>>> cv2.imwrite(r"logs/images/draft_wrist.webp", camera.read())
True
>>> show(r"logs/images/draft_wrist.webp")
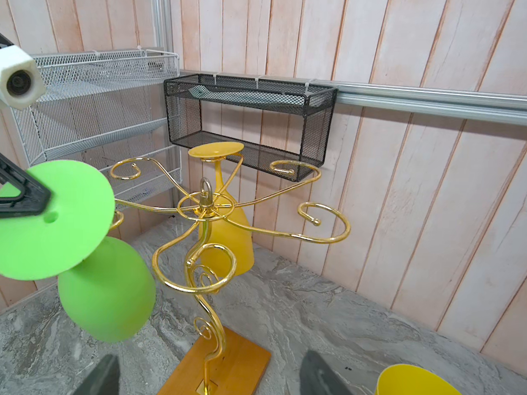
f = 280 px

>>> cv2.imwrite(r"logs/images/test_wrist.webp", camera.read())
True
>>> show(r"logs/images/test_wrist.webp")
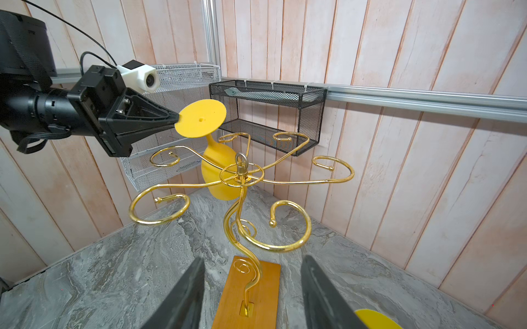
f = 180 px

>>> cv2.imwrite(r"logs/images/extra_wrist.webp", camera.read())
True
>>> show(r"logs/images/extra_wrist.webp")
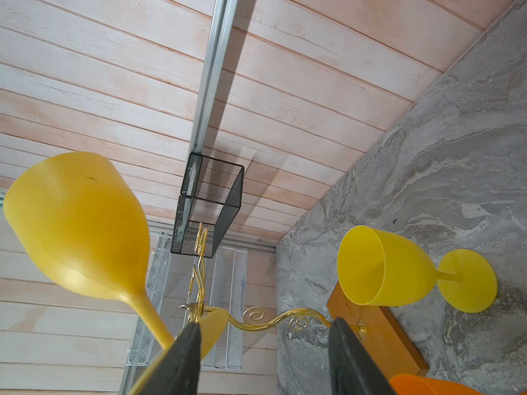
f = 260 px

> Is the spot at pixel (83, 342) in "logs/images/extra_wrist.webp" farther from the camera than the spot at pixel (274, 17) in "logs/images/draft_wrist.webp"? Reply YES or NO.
YES
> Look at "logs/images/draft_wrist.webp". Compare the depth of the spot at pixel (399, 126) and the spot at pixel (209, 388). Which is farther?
spot at pixel (399, 126)
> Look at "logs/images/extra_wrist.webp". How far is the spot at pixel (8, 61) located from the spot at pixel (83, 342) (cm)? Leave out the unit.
68.7
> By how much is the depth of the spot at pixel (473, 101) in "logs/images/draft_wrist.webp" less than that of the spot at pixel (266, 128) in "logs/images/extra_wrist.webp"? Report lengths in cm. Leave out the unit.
13.6
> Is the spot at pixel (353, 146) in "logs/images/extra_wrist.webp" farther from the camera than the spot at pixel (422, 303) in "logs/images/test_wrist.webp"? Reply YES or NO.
YES
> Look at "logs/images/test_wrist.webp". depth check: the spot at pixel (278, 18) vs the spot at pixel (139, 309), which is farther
spot at pixel (278, 18)
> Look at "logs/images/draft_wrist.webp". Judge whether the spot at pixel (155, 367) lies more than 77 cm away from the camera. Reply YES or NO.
NO
